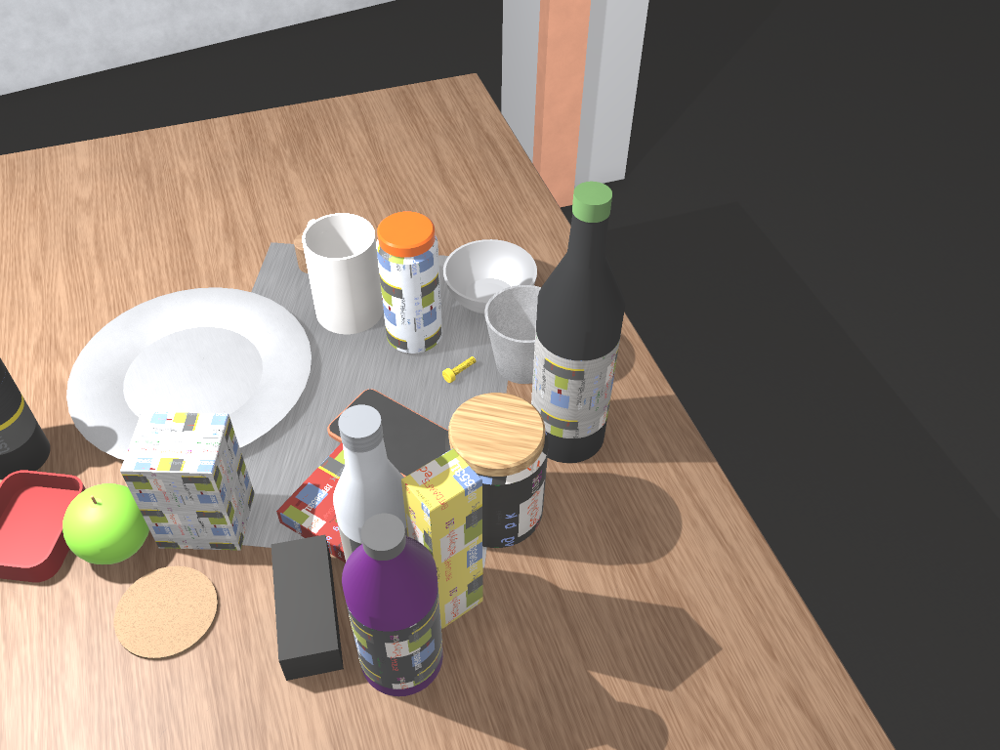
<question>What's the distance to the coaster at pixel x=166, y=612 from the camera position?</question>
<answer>It's about 80 cm away.</answer>
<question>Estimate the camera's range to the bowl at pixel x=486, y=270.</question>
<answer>Its depth is about 109 cm.</answer>
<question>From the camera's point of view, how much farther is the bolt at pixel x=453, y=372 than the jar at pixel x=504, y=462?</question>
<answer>It's 22 cm farther away.</answer>
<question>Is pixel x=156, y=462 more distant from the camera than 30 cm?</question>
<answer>yes</answer>
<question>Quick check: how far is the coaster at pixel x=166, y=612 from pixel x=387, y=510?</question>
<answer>roughly 25 cm</answer>
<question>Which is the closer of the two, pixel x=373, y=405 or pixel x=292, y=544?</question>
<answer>pixel x=292, y=544</answer>
